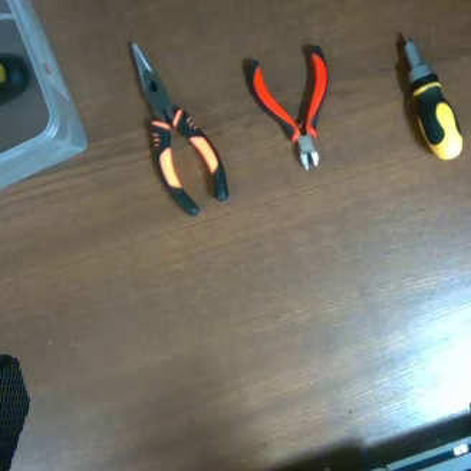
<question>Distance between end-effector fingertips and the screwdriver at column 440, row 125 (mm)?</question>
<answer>372</answer>
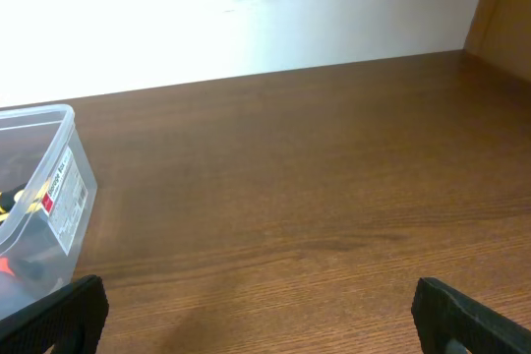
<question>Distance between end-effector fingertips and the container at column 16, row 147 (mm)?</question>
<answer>351</answer>
